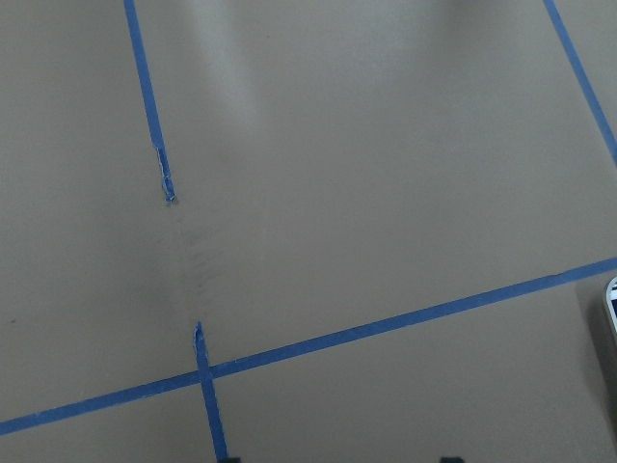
What distance separates the spot at pixel (339, 240) from the spot at pixel (313, 304) (millimetres)?

59 millimeters

What's the z-distance of the spot at pixel (594, 146) from the camera (millimetres)?

407 millimeters

Depth of the spot at pixel (313, 304) from the viewer (millimetres)?

375 millimeters

Along the viewing direction, how far away is the spot at pixel (161, 129) (millimetres)?

407 millimeters

What's the distance to the spot at pixel (342, 445) from the camera position (millimetres)?

351 millimeters

I need the actual distance from the spot at pixel (342, 445) to the spot at pixel (161, 129), not the on-screen one. In millimetres, please.

310 millimeters

Where along the depth axis is the spot at pixel (90, 333), counting from the camera (millimetres)?

367 millimeters

Distance of the spot at pixel (453, 441) from camera < 200 millimeters?

No

